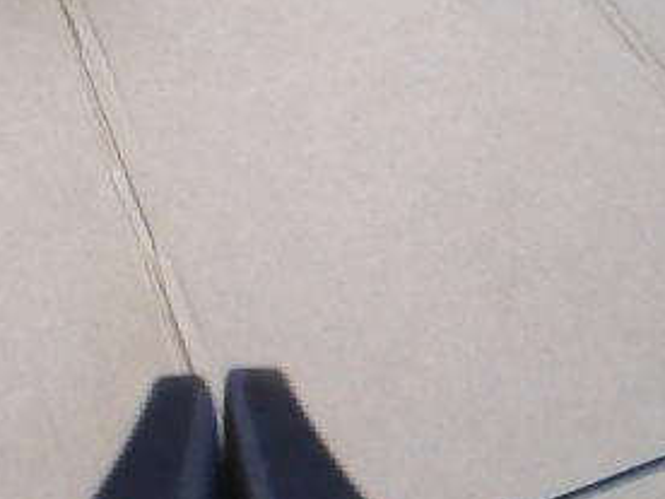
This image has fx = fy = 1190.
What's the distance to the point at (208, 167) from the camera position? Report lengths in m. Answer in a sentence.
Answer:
It's 0.391 meters away.
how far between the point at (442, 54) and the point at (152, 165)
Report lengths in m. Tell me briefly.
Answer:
~0.107 meters
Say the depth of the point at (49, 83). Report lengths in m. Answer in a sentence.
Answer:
It's 0.408 meters away.
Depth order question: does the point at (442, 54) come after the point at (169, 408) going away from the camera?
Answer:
yep
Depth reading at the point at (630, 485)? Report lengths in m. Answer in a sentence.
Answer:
The point at (630, 485) sits about 0.335 meters away.
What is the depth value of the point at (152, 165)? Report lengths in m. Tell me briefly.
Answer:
About 0.393 meters from the camera.
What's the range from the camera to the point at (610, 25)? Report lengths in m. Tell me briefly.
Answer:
About 0.416 meters from the camera.
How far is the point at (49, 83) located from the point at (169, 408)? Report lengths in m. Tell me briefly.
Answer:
Roughly 0.320 meters in a straight line.
